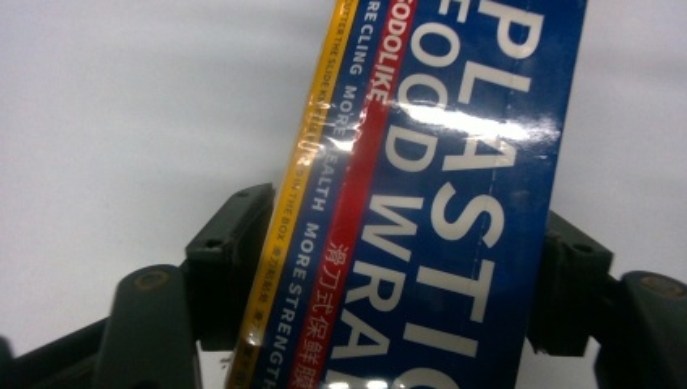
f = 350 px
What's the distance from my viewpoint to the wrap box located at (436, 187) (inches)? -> Approximately 2.7 inches.
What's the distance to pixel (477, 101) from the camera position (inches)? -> Approximately 2.8 inches.
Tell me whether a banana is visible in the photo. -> No, there isn't one.
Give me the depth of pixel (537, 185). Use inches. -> Approximately 2.7 inches.
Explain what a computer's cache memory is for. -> Cache memory keeps frequently used data close to the processor so it can be accessed faster.
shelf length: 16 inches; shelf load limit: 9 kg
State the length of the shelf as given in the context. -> 16 inches
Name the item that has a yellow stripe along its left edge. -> A box of plastic food wrap
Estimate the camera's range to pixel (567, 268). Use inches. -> Approximately 2.5 inches.
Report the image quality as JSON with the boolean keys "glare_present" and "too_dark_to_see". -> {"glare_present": true, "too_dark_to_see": false}
